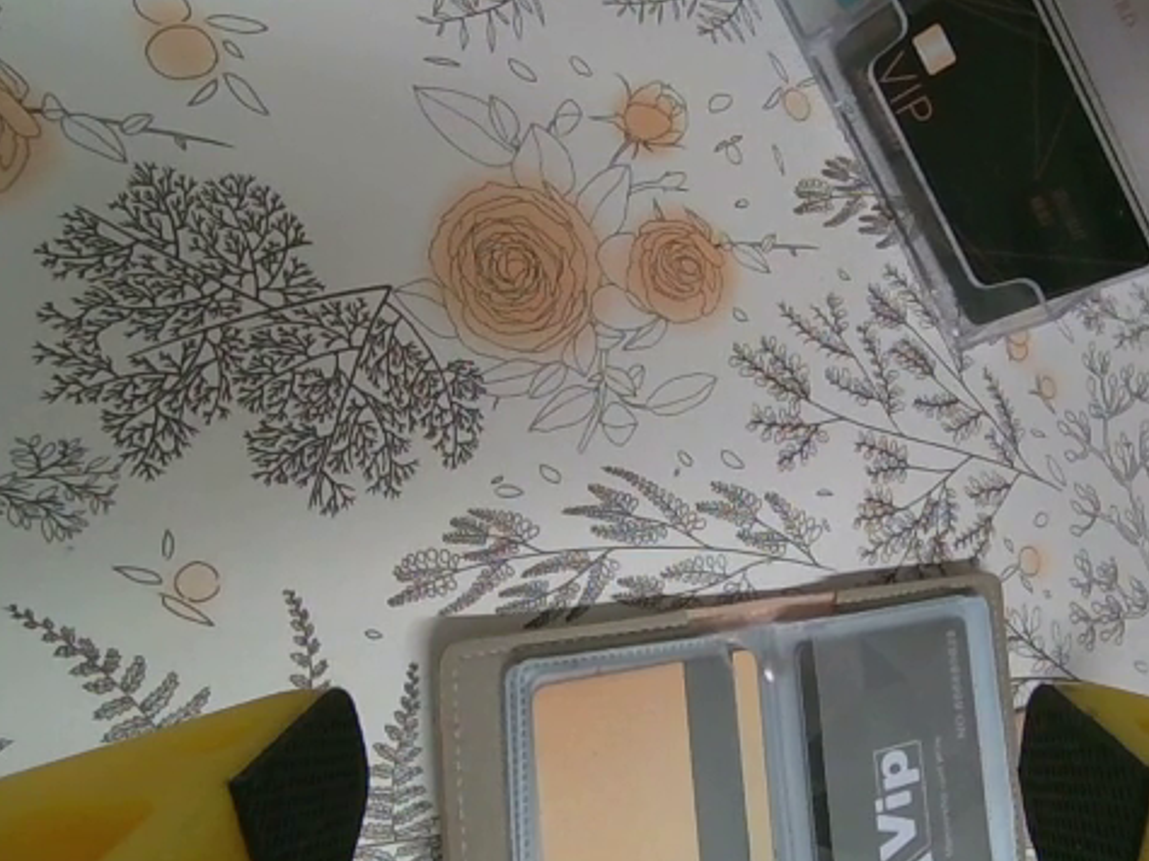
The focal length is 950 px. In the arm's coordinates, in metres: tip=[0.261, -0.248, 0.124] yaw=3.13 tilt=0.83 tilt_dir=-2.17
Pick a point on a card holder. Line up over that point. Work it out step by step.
Card holder: pixel (472, 772)
Where the gripper would land: (401, 661)
Gap right in the image ≈ 0.014 m
Gap up in the image ≈ -0.022 m
Image right, in the arm's axes = (cos(yaw), sin(yaw)) = (cos(3.13), sin(3.13)) = (-1.000, 0.012)
Image up, in the arm's axes = (-sin(yaw), cos(yaw)) = (-0.012, -1.000)
Move = gap right · image right + gap up · image up = 0.014 · (-1.000, 0.012) + (-0.022) · (-0.012, -1.000) = (-0.014, 0.022) m
Goal = tip + move = (0.261, -0.248) + (-0.014, 0.022) = (0.247, -0.226) m
Length of the move = √((-0.014)² + 0.022²) = 0.026 m
Lined up to begin with (within 0.02 m)? 0.026 ≥ 0.02, so no
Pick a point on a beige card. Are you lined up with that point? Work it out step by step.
Beige card: pixel (618, 821)
Where the gripper would land: (401, 661)
Gap right in the image ≈ 0.043 m
Gap up in the image ≈ -0.032 m
Image right, in the arm's axes = (cos(yaw), sin(yaw)) = (cos(3.13), sin(3.13)) = (-1.000, 0.012)
Image up, in the arm's axes = (-sin(yaw), cos(yaw)) = (-0.012, -1.000)
Move = gap right · image right + gap up · image up = 0.043 · (-1.000, 0.012) + (-0.032) · (-0.012, -1.000) = (-0.043, 0.033) m
Goal = tip + move = (0.261, -0.248) + (-0.043, 0.033) = (0.218, -0.215) m
Length of the move = √((-0.043)² + 0.033²) = 0.054 m
Lined up (within 0.02 m)? 0.054 ≥ 0.02, so no
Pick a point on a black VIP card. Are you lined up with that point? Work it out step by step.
Black VIP card: pixel (908, 821)
Where the gripper would land: (401, 661)
Gap right in the image ≈ 0.123 m
Gap up in the image ≈ -0.043 m
Image right, in the arm's axes = (cos(yaw), sin(yaw)) = (cos(3.13), sin(3.13)) = (-1.000, 0.012)
Image up, in the arm's axes = (-sin(yaw), cos(yaw)) = (-0.012, -1.000)
Move = gap right · image right + gap up · image up = 0.123 · (-1.000, 0.012) + (-0.043) · (-0.012, -1.000) = (-0.122, 0.044) m
Goal = tip + move = (0.261, -0.248) + (-0.122, 0.044) = (0.139, -0.204) m
Length of the move = √((-0.122)² + 0.044²) = 0.130 m
Lined up (within 0.02 m)? 0.130 ≥ 0.02, so no
